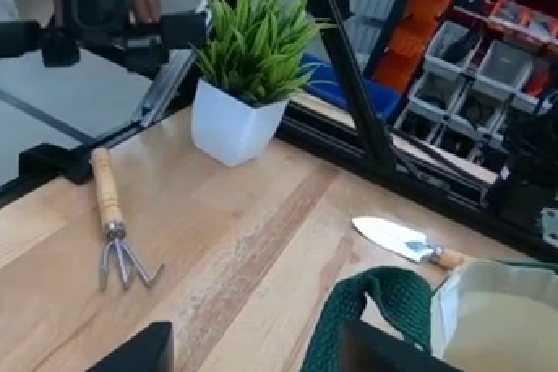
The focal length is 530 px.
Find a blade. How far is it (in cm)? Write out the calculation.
Position in the image: (393, 237)
Edge pixels: (353, 221), (429, 251)
Apparent size = sqrt((429 - 353)^2 + (251 - 221)^2) = 82 px
Real size ≈ 7.2 cm
Distance from the camera = focal length * real size / apparent size = 530 * 7.2 / 82 = 46.5 cm
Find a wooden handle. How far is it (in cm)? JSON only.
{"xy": [101, 156], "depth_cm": 42.9}
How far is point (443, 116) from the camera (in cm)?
204.2
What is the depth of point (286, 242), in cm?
43.5
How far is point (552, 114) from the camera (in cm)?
47.0
